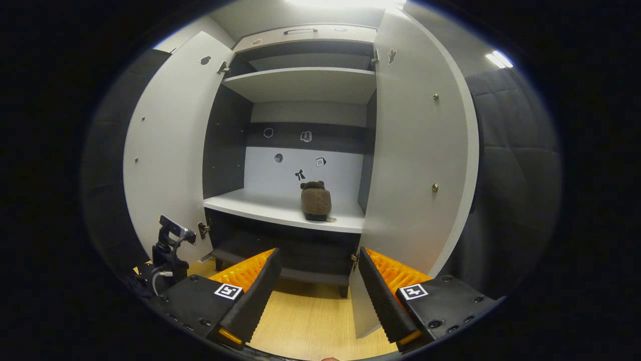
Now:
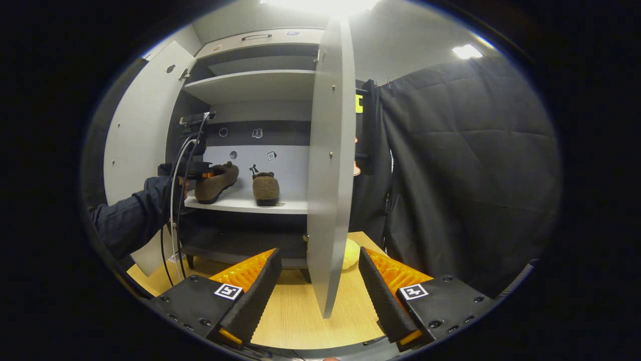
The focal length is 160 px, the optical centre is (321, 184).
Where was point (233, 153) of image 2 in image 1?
[278, 156]
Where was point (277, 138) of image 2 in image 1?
[327, 143]
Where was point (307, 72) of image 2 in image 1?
[363, 73]
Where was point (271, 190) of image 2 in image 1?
[324, 205]
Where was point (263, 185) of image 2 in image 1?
[316, 198]
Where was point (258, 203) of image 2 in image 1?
[307, 217]
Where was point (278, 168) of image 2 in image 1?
[327, 176]
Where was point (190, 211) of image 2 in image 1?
[226, 217]
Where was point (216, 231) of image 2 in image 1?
[252, 237]
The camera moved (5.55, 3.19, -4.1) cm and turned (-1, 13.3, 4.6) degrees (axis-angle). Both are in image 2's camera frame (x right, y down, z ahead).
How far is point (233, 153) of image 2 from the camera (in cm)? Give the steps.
In image 1: (278, 156)
Lens distortion: too large to triangulate
Estimated depth: about 60.1 cm
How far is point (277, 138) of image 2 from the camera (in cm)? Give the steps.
In image 1: (327, 143)
Lens distortion: too large to triangulate
Estimated depth: about 62.2 cm
